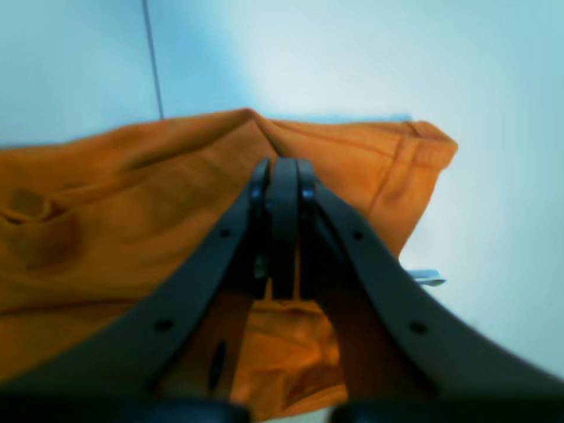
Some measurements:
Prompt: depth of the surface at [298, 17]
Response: 15.1 centimeters

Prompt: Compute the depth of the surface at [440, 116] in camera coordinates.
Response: 15.7 centimeters

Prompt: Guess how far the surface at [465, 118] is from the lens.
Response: 15.7 centimeters

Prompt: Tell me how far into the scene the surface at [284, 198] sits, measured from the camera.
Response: 9.0 centimeters

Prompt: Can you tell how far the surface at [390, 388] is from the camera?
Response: 6.0 centimeters

